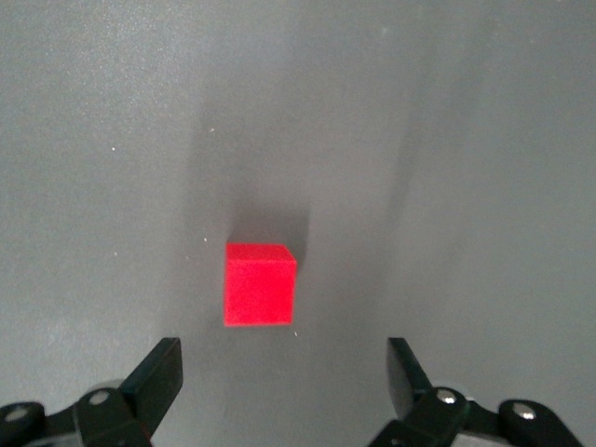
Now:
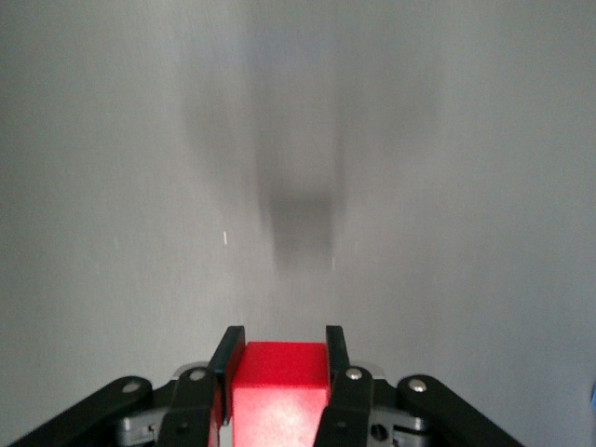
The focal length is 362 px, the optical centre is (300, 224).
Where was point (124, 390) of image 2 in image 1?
on the gripper
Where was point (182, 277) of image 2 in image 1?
out of view
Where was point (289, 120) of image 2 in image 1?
out of view
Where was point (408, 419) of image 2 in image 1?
on the gripper
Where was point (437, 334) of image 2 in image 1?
out of view
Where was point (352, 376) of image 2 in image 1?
on the gripper
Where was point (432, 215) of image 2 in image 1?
out of view
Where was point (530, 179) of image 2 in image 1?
out of view
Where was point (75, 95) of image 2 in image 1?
out of view
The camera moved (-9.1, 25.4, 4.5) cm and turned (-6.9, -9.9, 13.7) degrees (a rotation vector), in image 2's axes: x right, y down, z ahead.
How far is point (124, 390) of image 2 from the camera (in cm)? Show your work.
In image 1: it moves with the camera, so can't triangulate
Estimated depth ≈ 10.7 cm
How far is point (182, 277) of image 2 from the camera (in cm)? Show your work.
In image 1: out of view, so can't triangulate
Estimated depth ≈ 22.5 cm
